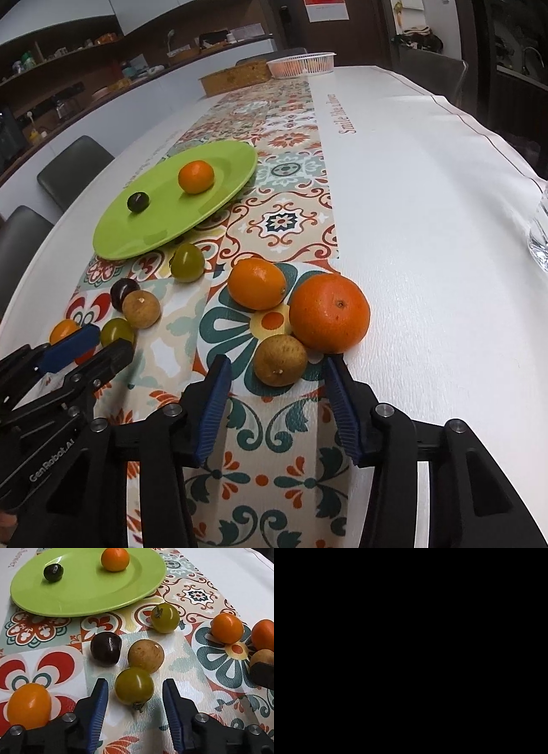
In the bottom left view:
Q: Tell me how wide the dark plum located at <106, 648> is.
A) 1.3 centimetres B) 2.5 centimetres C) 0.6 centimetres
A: B)
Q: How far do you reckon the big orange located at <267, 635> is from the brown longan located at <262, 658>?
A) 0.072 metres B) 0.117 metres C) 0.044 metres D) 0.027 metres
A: D)
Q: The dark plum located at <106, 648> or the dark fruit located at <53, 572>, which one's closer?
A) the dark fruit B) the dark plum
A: B)
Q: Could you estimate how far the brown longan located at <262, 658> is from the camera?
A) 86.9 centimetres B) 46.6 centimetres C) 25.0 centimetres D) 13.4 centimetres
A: D)
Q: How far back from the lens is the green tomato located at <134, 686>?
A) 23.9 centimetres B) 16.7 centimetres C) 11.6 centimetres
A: C)
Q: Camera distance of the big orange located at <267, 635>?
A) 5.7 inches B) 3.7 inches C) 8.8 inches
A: A)
